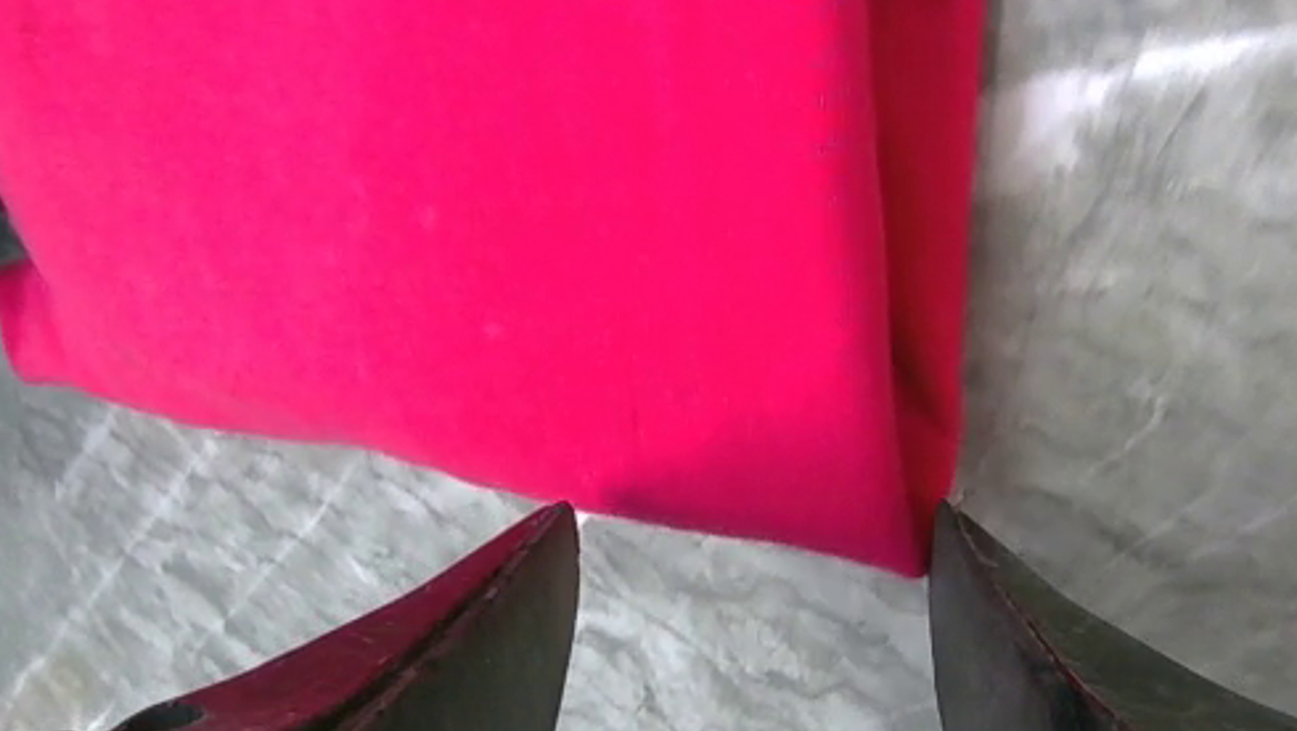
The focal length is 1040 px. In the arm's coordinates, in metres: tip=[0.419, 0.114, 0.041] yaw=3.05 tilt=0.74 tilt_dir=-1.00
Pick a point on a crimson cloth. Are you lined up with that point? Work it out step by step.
Crimson cloth: at (491, 128)
Spot straight below the gripper: (768, 517)
Error right in the image ≈ -0.046 m
Error up in the image ≈ 0.054 m
Image right, in the arm's axes = (cos(yaw), sin(yaw)) = (cos(3.05), sin(3.05)) = (-0.996, 0.091)
Image up, in the arm's axes = (-sin(yaw), cos(yaw)) = (-0.091, -0.996)
Move = error right × image right + error up × image up = -0.046 × (-0.996, 0.091) + 0.054 × (-0.091, -0.996) = (0.041, -0.058) m
Goal = tip + move = (0.419, 0.114) + (0.041, -0.058) = (0.460, 0.056) m
Distance to move = √(0.041² + (-0.058)²) = 0.071 m
Lined up (within 0.02 m)? 0.071 ≥ 0.02, so no
